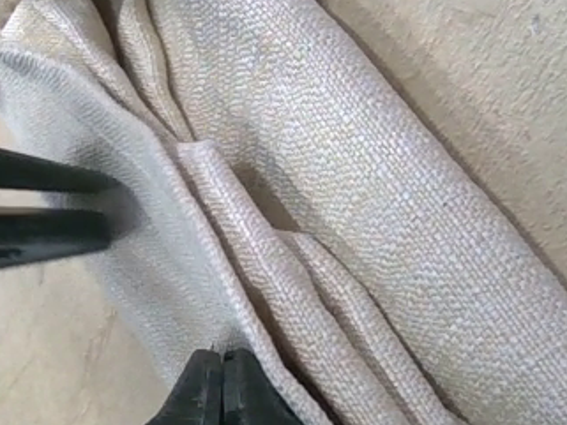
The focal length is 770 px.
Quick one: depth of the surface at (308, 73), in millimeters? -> 134
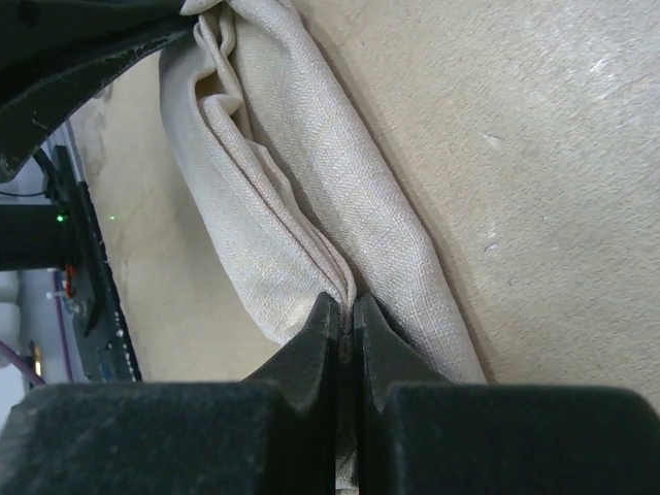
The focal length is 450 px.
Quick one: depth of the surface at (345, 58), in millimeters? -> 159
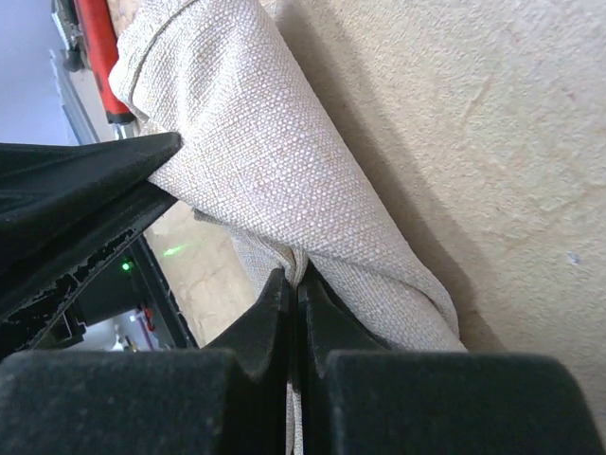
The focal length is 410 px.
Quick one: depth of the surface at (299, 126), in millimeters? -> 99
